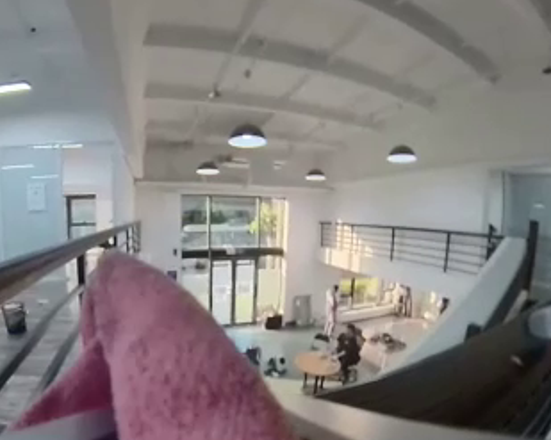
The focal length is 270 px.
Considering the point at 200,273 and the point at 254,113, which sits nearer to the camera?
the point at 254,113

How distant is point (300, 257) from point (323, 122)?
4.246 meters

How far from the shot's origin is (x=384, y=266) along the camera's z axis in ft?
22.033

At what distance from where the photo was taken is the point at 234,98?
489.1 cm

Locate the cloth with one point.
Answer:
(182, 398)

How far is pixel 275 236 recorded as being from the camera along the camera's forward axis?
8689mm

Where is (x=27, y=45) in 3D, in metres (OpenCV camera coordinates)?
(-3.082, -2.532, 2.330)

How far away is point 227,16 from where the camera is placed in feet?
10.011

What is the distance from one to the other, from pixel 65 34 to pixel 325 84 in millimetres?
4232

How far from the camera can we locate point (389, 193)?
6.773 m

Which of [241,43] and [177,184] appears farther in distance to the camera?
[177,184]

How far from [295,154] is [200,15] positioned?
5246mm

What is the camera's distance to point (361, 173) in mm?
7257

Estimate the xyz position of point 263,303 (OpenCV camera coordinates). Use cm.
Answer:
(-34.8, 274.0, 856.6)

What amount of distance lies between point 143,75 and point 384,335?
829.7cm

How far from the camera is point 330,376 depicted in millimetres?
5303

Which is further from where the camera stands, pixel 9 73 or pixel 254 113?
pixel 254 113

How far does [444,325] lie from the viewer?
9.152 ft
